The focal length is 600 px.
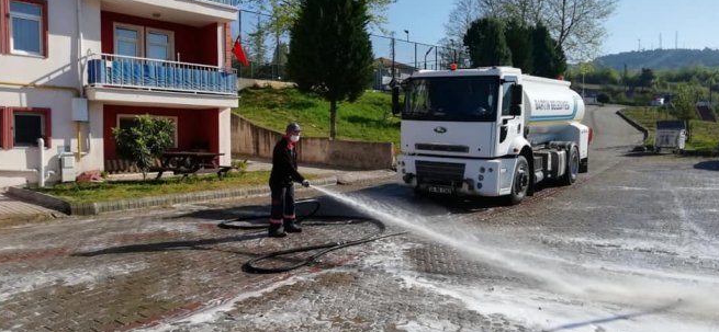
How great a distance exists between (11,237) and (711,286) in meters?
10.1

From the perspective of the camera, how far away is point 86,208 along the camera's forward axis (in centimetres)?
1220

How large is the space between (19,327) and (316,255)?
3586 millimetres

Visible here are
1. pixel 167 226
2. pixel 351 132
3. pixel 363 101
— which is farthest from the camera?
pixel 363 101

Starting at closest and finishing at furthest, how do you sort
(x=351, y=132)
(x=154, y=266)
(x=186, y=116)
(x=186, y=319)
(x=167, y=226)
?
(x=186, y=319) → (x=154, y=266) → (x=167, y=226) → (x=186, y=116) → (x=351, y=132)

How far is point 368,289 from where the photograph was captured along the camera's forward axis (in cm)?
648

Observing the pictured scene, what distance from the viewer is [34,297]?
6.22 m

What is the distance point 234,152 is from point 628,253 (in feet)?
66.4

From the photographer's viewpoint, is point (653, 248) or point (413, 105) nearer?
point (653, 248)

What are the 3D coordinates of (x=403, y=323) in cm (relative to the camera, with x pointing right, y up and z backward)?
(39, -141, -536)

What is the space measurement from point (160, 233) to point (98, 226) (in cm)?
173

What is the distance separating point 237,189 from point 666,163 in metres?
16.8

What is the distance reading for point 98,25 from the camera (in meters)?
17.9

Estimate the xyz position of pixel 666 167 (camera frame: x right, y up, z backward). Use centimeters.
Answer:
(1108, -4, -2165)

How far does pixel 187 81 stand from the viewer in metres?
19.6

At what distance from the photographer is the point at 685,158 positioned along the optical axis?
83.4ft

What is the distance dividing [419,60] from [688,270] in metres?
40.8

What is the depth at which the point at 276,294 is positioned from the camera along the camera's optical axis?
634 centimetres

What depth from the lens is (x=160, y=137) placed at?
1539cm

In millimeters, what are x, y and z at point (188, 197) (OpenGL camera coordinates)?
(-3980, -740, -13965)

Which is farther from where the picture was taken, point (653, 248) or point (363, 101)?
point (363, 101)

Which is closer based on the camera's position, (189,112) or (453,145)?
(453,145)

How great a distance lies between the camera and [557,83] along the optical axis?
1704 cm
